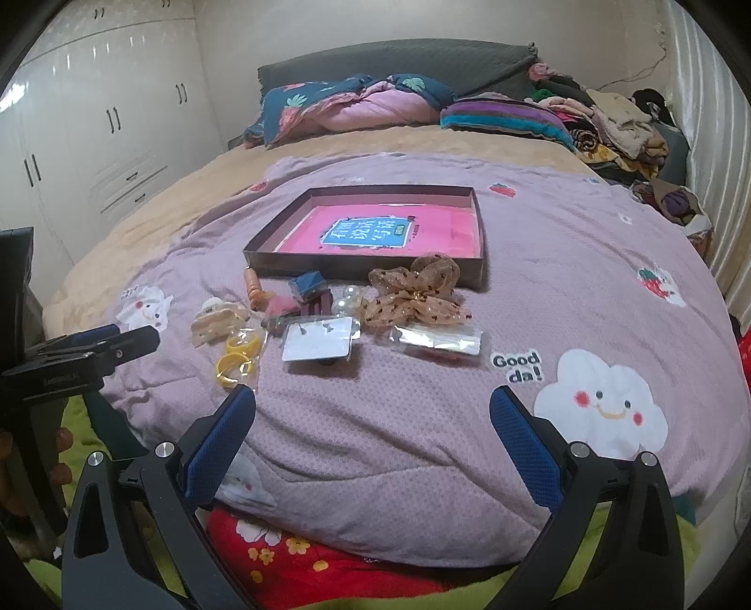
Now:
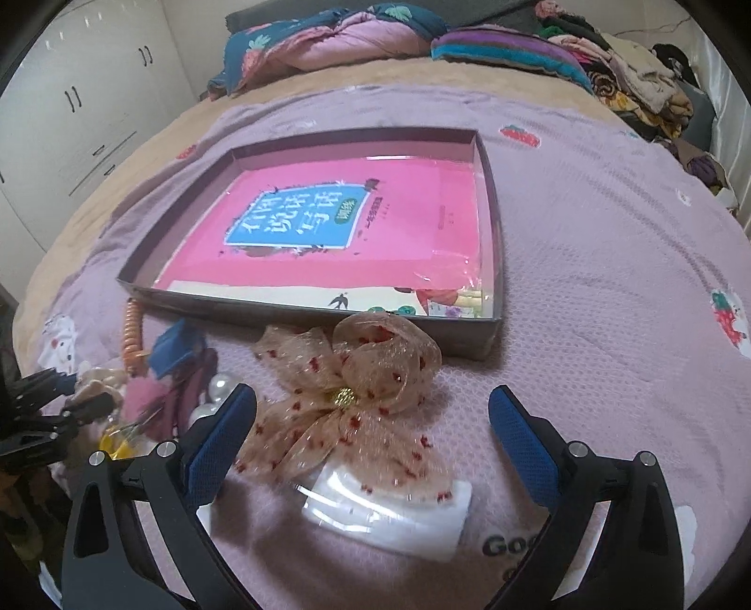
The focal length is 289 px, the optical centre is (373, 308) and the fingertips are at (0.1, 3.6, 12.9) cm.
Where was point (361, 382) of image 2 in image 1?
[426, 282]
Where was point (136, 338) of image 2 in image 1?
[258, 286]
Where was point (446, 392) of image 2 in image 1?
[462, 297]
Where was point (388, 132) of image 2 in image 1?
[416, 188]
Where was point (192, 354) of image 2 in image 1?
[321, 284]
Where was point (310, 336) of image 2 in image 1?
[398, 269]
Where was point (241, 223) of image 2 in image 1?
[331, 233]
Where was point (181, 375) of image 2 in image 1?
[310, 296]
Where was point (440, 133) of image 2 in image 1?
[449, 190]
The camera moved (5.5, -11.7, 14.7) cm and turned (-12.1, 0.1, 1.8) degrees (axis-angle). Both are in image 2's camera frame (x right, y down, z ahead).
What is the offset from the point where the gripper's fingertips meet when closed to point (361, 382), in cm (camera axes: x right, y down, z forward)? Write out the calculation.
In image 1: (426, 282)
Lens distortion: small
Corrected for the turn = (426, 282) rotated by (12.1, -0.1, -1.8) degrees = (426, 217)
Shift in y = 217 − 382 = -165 px
Pixels from centre = 217 − 308 = -91 px
Depth = (focal length × move down − pixels from centre × move ahead) ÷ shift = (289 × (-11.7) − (-91) × 14.7) ÷ (-165) = (-3381.3 − (-1337.7)) ÷ (-165) = -2043.6 ÷ (-165) = 12.4 cm
Right of the camera = (x − centre x) × depth ÷ focal length = (361 − 373) × 12.4 ÷ 289 = -0.5 cm
Down from the camera = (y − centre y) × depth ÷ focal length = (382 − 308) × 12.4 ÷ 289 = 3.2 cm
Offset = (right, down, depth) − fingertips = (-0.5, 3.2, 12.4) − (0.1, 3.6, 12.9) = (-0.6, -0.4, -0.5) cm
Is that point where the fingertips would close? yes
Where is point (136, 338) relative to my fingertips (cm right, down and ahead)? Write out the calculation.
In image 1: (258, 286)
Lens distortion: too large to triangulate
Estimated depth ≈ 18.1 cm
Right of the camera ≈ -19.9 cm
Down from the camera ≈ 2.5 cm
Offset = (right, down, depth) − fingertips = (-19.9, 2.5, 18.1) − (0.1, 3.6, 12.9) = (-20.0, -1.1, 5.2) cm
Is that point where the fingertips would close? no
